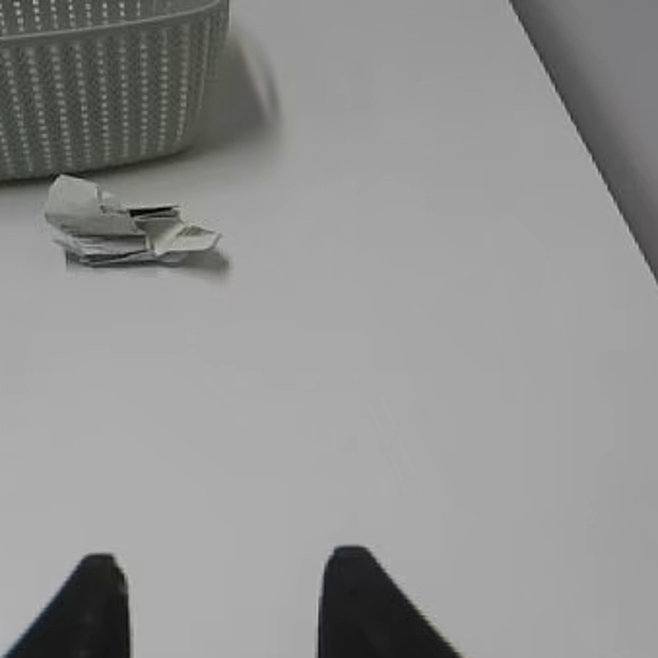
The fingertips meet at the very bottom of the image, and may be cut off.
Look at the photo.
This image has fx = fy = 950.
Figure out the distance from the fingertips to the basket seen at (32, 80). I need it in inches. 16.4 in
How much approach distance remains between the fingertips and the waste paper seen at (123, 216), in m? 0.381 m
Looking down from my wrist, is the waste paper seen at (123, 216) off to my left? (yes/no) yes
